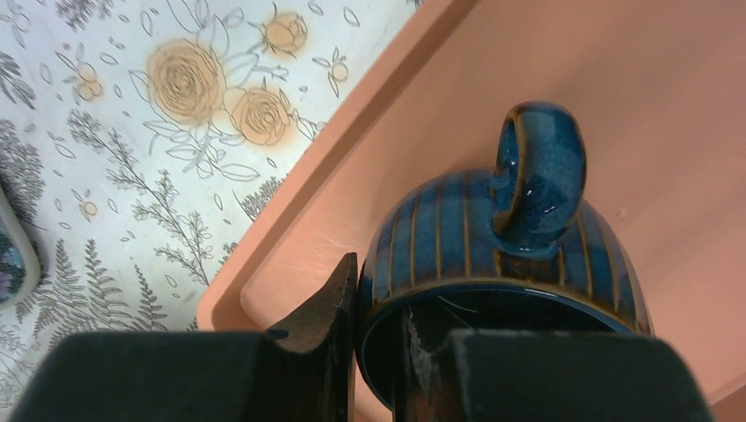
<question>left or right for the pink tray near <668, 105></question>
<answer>right</answer>
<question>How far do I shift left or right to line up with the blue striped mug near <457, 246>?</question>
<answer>0.8 in right</answer>
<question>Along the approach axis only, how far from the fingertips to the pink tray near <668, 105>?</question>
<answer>1.8 in</answer>
